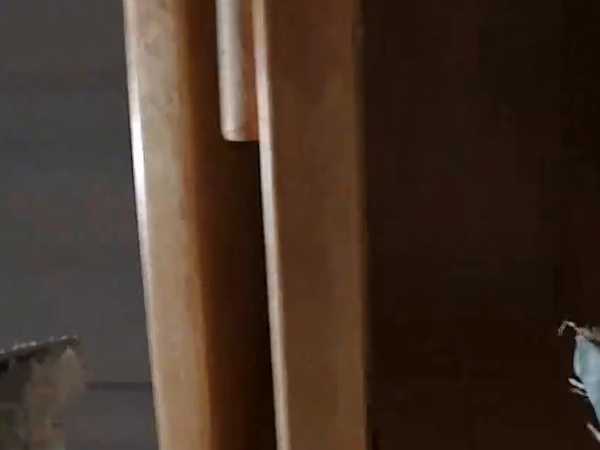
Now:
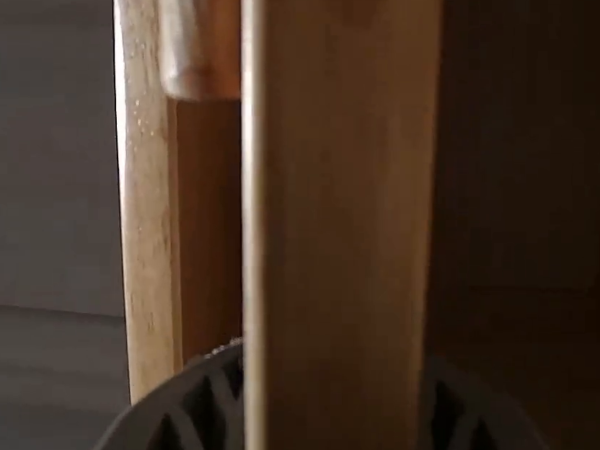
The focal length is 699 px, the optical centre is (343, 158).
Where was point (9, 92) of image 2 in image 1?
out of view
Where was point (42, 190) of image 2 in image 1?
[3, 260]
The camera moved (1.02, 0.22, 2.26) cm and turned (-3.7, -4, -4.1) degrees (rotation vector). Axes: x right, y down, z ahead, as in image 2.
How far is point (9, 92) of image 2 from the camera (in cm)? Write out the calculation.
In image 1: out of view, so can't triangulate
Depth ≈ 99.9 cm
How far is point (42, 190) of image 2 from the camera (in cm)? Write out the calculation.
In image 1: (3, 260)
Lens distortion: too large to triangulate
Depth ≈ 102.0 cm
